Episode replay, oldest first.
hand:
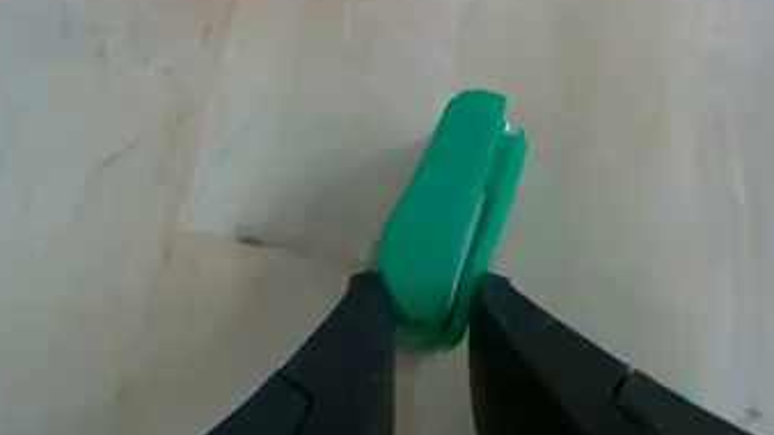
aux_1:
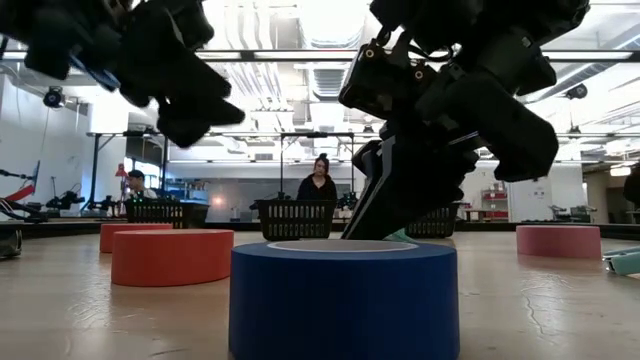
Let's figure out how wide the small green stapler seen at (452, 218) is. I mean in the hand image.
Just about 15 mm.
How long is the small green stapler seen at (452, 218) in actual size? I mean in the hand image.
Roughly 40 mm.
